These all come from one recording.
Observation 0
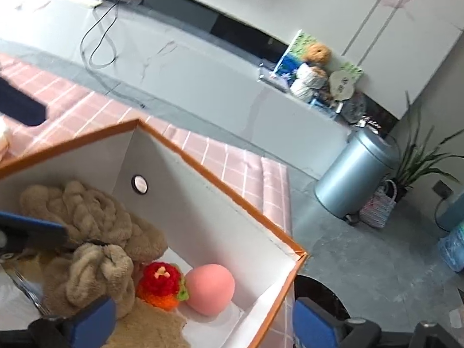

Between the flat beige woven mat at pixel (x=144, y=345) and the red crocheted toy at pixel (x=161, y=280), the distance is 2.5 in.
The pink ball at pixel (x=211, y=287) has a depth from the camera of 12.1 in.
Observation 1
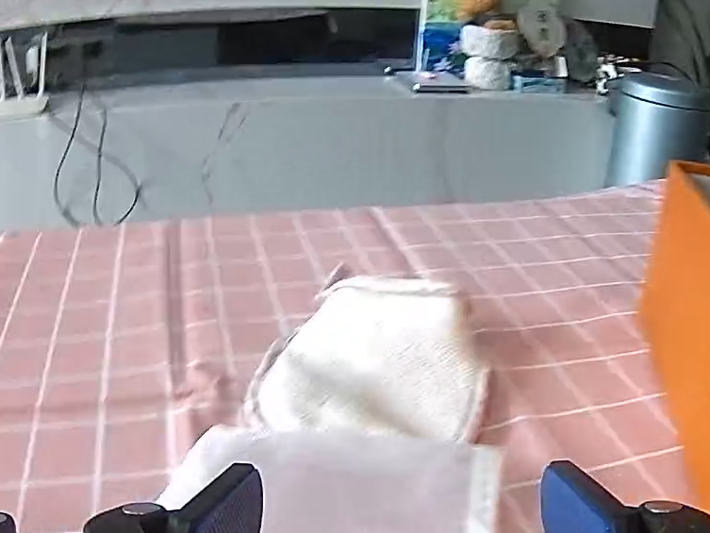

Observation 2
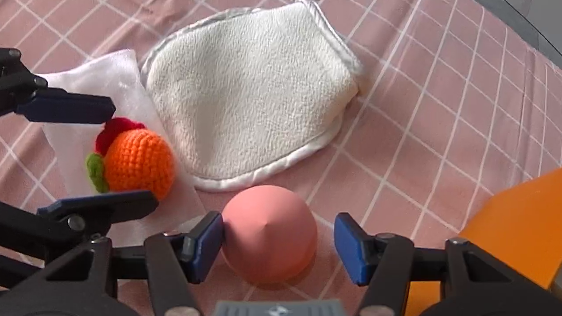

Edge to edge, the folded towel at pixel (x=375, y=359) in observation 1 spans 5.1 in.
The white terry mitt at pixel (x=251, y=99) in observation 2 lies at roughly 8.5 in from the camera.
